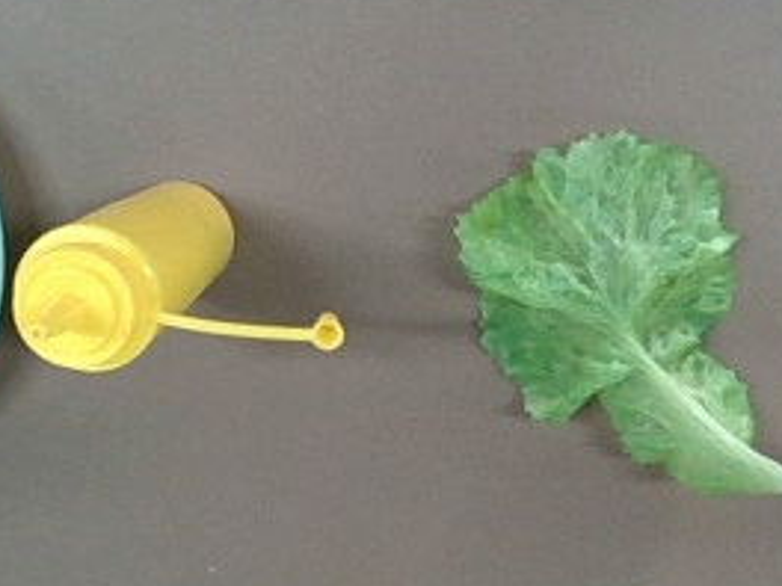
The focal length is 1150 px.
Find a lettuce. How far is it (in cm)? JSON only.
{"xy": [608, 303], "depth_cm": 47.4}
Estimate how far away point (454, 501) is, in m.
0.518
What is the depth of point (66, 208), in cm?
50.0
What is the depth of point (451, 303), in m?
0.499
